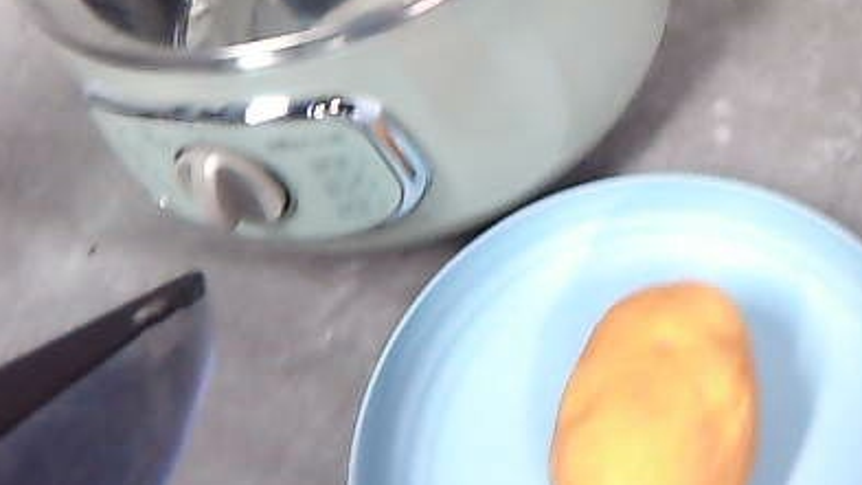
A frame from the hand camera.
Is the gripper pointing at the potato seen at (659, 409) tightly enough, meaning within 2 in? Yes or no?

no

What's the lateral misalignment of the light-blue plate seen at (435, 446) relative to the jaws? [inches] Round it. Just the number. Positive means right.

-2

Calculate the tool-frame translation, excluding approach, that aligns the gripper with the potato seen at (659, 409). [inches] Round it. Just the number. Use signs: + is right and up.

[1, -4]

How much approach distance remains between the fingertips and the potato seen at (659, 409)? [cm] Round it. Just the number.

12

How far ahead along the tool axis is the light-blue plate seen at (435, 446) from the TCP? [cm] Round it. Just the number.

17

